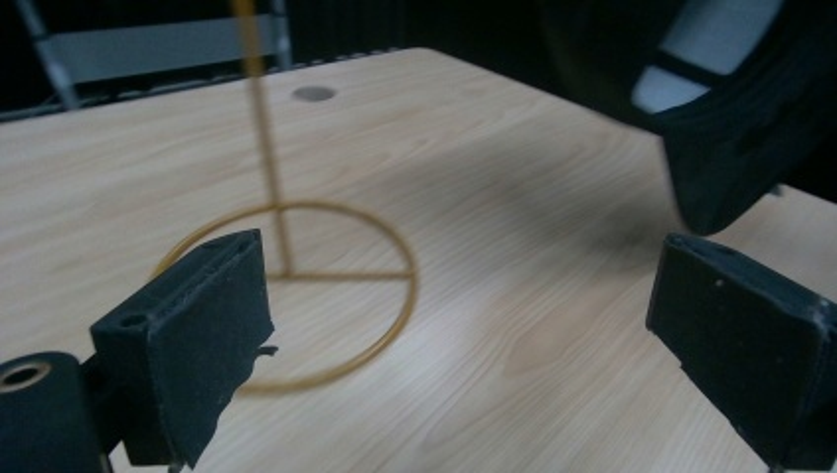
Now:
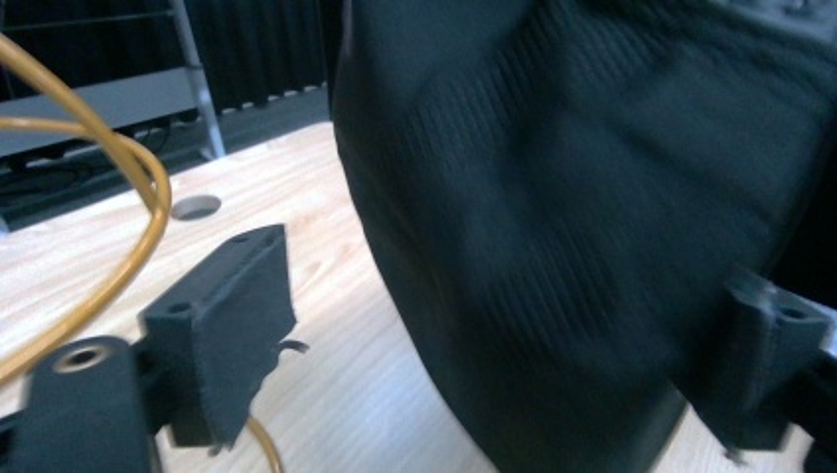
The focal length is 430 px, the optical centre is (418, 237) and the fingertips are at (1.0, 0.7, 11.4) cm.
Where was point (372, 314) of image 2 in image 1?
[474, 176]
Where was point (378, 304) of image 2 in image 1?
[480, 170]
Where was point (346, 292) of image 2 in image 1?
[451, 160]
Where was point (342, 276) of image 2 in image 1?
[446, 151]
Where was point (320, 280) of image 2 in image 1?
[428, 151]
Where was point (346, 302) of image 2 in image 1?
[451, 167]
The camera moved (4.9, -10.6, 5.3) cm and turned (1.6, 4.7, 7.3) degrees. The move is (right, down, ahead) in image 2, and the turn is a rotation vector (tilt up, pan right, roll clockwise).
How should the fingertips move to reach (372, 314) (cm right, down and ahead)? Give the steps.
In image 1: (474, 176)
Lens distortion: small
With the camera's turn undone = (474, 176) rotated by (-1.6, -4.7, -7.3) degrees = (431, 184)
Parallax in y = 184 − 314 = -130 px
Pixels from centre = 184 − 237 = -53 px
Depth = (focal length × move down − pixels from centre × move ahead) / parallax = (430 × (-10.6) − (-53) × 5.3) / (-130) = (-4558 − (-280.9)) / (-130) = -4277.1 / (-130) = 32.9 cm
Right of the camera = (x − centre x) × depth / focal length = (372 − 418) × 32.9 / 430 = -3.5 cm
Down from the camera = (y − centre y) × depth / focal length = (314 − 237) × 32.9 / 430 = 5.9 cm
Offset = (right, down, depth) − fingertips = (-3.5, 5.9, 32.9) − (1.0, 0.7, 11.4) = (-4.5, 5.2, 21.5) cm
Would closing now pinch that exact spot? no
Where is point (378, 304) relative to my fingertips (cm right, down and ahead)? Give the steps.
In image 1: (480, 170)
Lens distortion: small
With the camera's turn undone = (480, 170) rotated by (-1.6, -4.7, -7.3) degrees = (436, 178)
Parallax in y = 178 − 304 = -126 px
Pixels from centre = 178 − 237 = -59 px
Depth = (focal length × move down − pixels from centre × move ahead) / parallax = (430 × (-10.6) − (-59) × 5.3) / (-126) = (-4558 − (-312.7)) / (-126) = -4245.3 / (-126) = 33.7 cm
Right of the camera = (x − centre x) × depth / focal length = (378 − 418) × 33.7 / 430 = -3.1 cm
Down from the camera = (y − centre y) × depth / focal length = (304 − 237) × 33.7 / 430 = 5.3 cm
Offset = (right, down, depth) − fingertips = (-3.1, 5.3, 33.7) − (1.0, 0.7, 11.4) = (-4.1, 4.6, 22.3) cm
Would closing now pinch that exact spot? no
